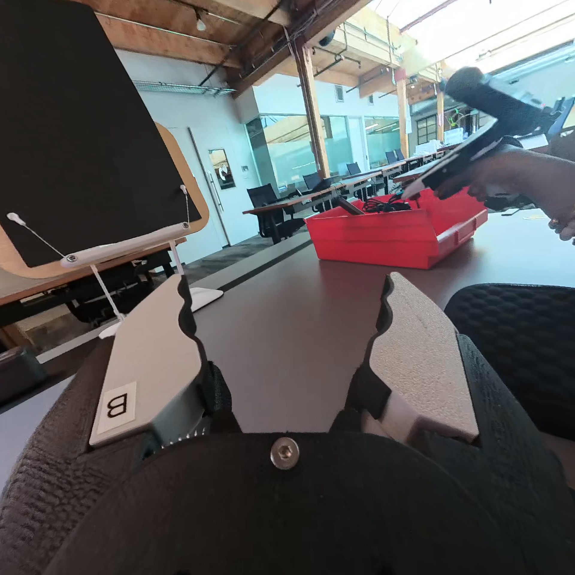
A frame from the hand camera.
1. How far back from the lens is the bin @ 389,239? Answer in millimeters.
About 414 millimeters
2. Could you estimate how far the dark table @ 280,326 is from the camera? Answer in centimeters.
About 34.9 centimeters
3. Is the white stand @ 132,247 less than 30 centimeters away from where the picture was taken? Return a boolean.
False
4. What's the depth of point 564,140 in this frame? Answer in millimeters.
About 1308 millimeters
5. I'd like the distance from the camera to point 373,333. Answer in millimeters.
About 282 millimeters
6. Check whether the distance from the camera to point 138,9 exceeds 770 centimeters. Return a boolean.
False
